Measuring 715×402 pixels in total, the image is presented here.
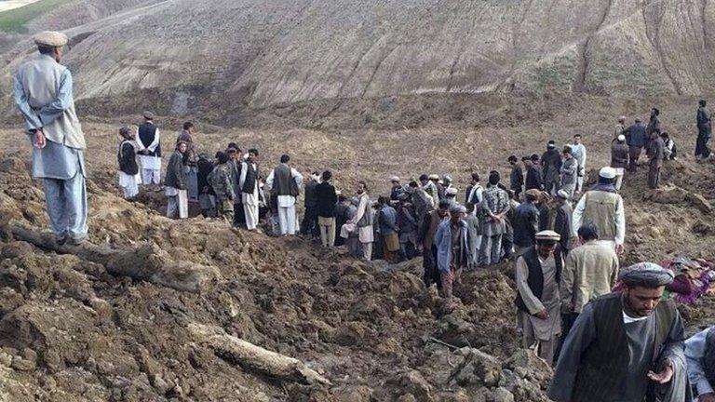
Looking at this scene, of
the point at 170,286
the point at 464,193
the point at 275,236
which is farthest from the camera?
the point at 464,193

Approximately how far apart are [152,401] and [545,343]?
3974mm

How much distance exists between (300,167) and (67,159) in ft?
47.4

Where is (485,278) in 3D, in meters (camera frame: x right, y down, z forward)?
(1.76, 1.07, 10.73)

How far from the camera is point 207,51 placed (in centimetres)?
3622

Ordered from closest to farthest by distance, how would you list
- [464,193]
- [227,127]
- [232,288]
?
[232,288] < [464,193] < [227,127]

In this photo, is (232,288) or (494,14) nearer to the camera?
(232,288)

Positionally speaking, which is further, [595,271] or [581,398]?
[595,271]

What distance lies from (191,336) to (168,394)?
2.42ft

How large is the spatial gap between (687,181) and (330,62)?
17.6 meters

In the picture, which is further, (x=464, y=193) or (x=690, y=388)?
(x=464, y=193)

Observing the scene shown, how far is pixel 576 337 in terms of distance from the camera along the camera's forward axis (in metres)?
4.20

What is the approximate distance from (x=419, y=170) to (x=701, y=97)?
10.6 metres

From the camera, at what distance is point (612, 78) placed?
26656 millimetres

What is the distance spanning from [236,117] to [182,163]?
18.1m

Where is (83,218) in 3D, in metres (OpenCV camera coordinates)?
(-2.48, 0.16, 7.05)

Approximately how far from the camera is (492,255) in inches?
472

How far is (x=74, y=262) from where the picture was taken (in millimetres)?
6480

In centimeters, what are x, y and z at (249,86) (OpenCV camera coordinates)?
(-455, -482, 3272)

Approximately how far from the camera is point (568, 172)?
14.1 m

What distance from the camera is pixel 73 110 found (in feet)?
22.2

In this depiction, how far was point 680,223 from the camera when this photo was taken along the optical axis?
13875mm

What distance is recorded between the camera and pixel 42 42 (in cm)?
657
